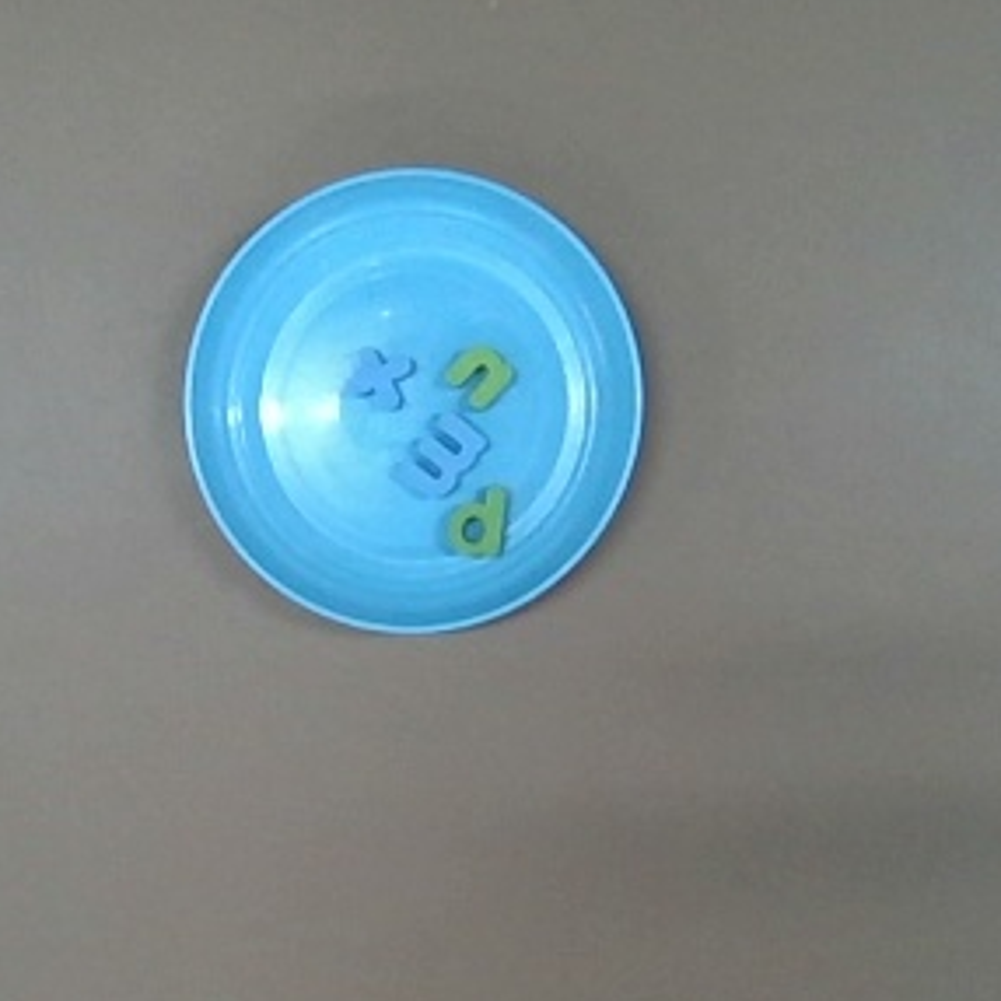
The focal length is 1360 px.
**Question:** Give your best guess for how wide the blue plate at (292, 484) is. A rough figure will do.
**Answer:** 20 centimeters.

